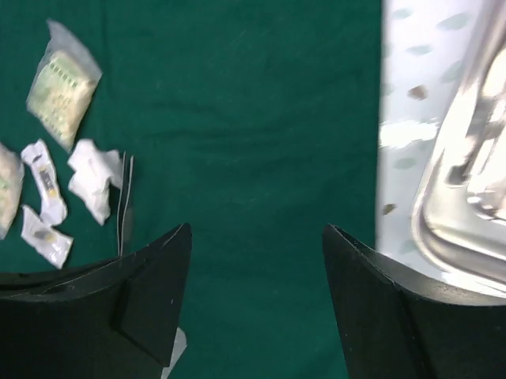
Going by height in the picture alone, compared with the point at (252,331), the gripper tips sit higher.
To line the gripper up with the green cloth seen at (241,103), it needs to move 0.6 inches left.
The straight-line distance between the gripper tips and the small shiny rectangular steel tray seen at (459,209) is 6.0 inches.
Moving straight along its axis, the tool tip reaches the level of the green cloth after 6.1 inches.
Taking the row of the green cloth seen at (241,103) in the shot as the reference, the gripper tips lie below it.
